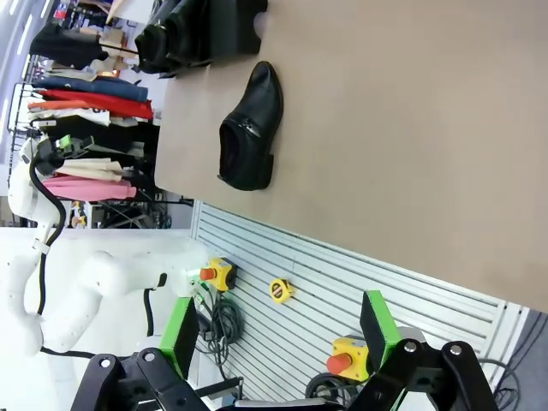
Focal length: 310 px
Input: What's the depth to the surface at column 94, row 55, in feet? Answer in a sentence.
Output: From the viewpoint of this photo, the surface at column 94, row 55 is 4.9 ft away.
Input: Judging from the image, how far is the surface at column 94, row 55 from the surface at column 38, row 98, in feet? Answer in a sentence.
Output: The distance from the surface at column 94, row 55 to the surface at column 38, row 98 is 1.4 ft.
Input: What's the depth of the surface at column 87, row 235 in this frame, in feet? Answer in a sentence.
Output: The distance between the lens and the surface at column 87, row 235 is 5.8 ft.
Input: Find the depth of the surface at column 200, row 353. [feet] Answer in a sentence.
Output: The estimated depth of the surface at column 200, row 353 from the camera is 3.5 ft.
Input: Would you say the surface at column 38, row 98 or the surface at column 355, row 385 is farther from the camera? Answer in a sentence.
Output: Between the surface at column 355, row 385 and the surface at column 38, row 98, the one that lies farther from the camera is the surface at column 38, row 98.
Input: Report the depth value at the surface at column 64, row 125. [feet] Answer in a sentence.
Output: The surface at column 64, row 125 appears at a camera distance of 4.6 ft.
Input: what is distance of the surface at column 168, row 13 to the camera
[feet] Answer in a sentence.
Output: Relative to the camera, the surface at column 168, row 13 sits at a depth of 2.4 ft.
